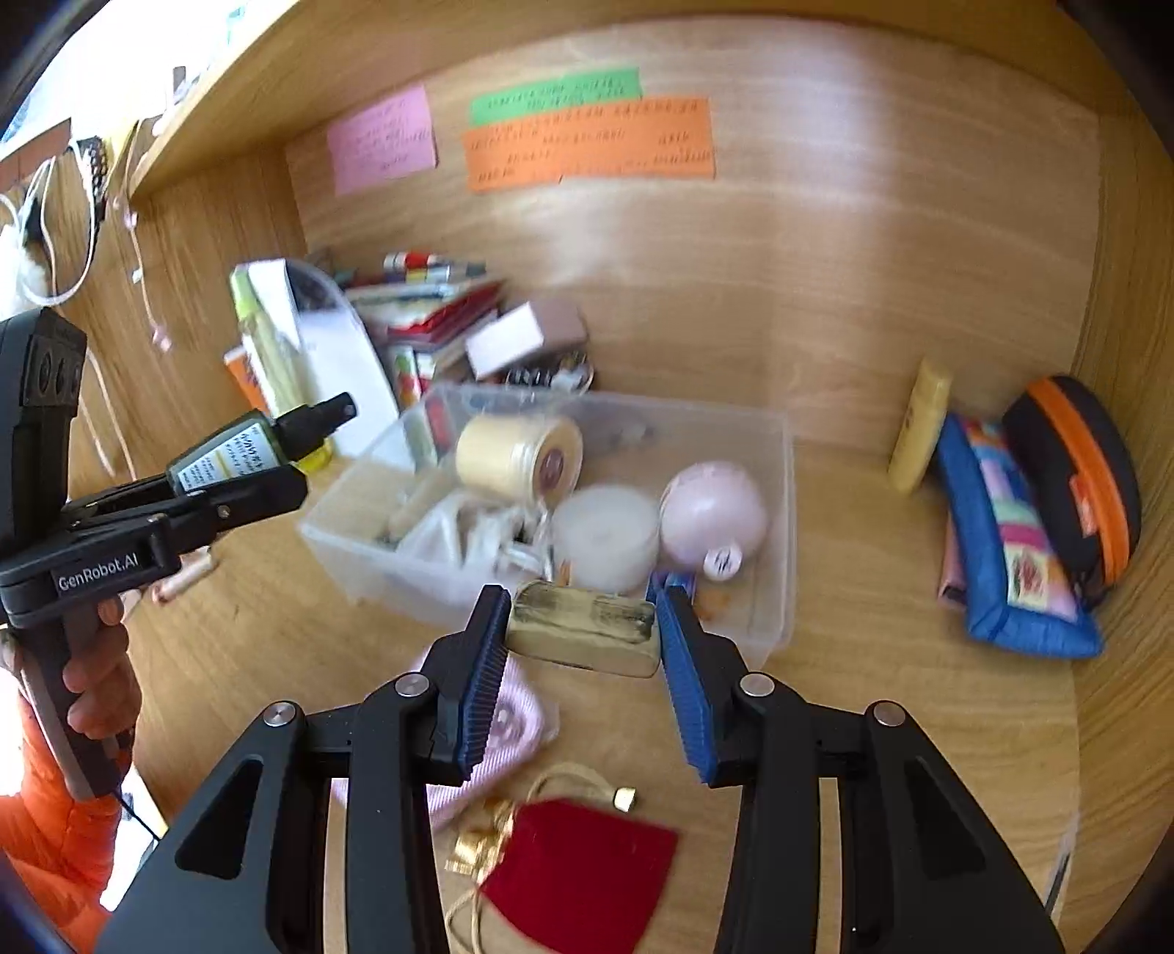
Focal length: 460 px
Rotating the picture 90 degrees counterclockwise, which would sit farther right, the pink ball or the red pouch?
the red pouch

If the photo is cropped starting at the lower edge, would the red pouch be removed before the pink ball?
yes

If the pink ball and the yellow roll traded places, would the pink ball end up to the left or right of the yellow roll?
left

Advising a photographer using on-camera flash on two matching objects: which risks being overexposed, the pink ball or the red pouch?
the red pouch

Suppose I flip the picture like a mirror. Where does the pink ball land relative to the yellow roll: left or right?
left

